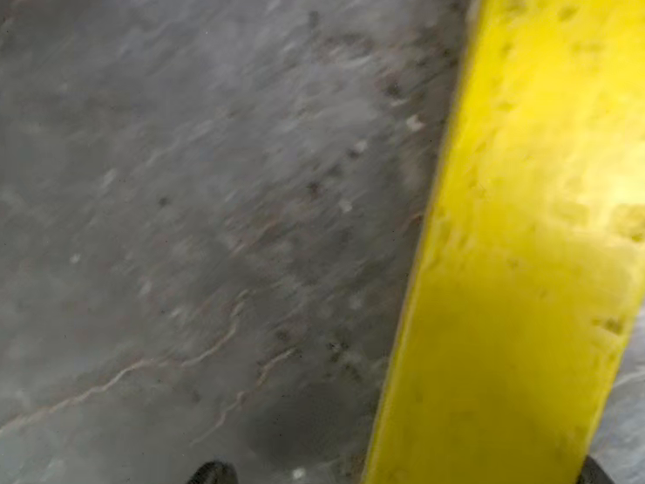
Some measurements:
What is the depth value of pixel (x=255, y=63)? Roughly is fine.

Estimated at 0.08 m.

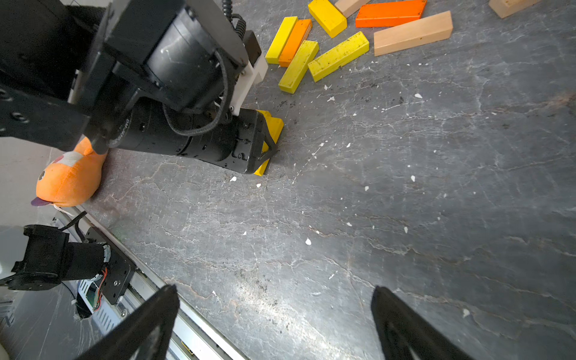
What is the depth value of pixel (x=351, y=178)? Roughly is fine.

Estimated at 0.26 m.

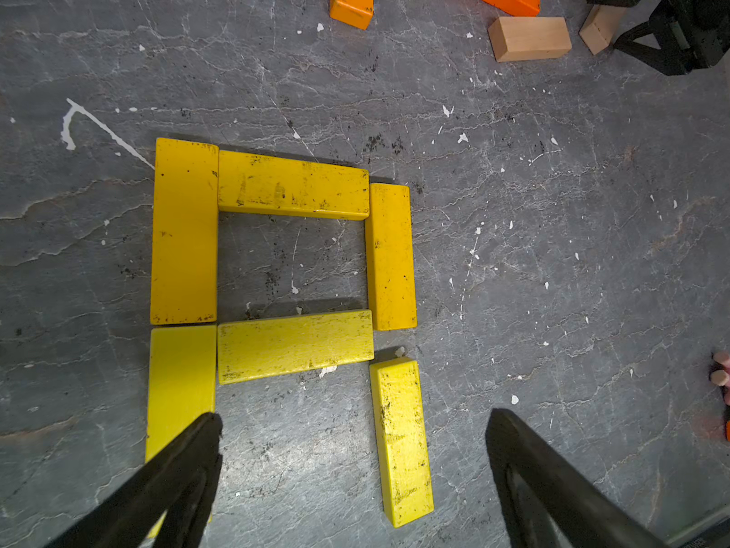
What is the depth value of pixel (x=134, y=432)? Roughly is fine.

Estimated at 0.15 m.

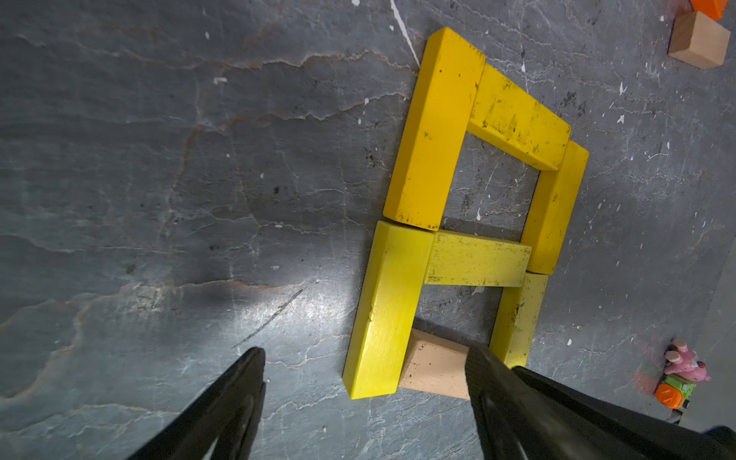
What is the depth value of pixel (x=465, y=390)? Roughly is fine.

Estimated at 0.18 m.

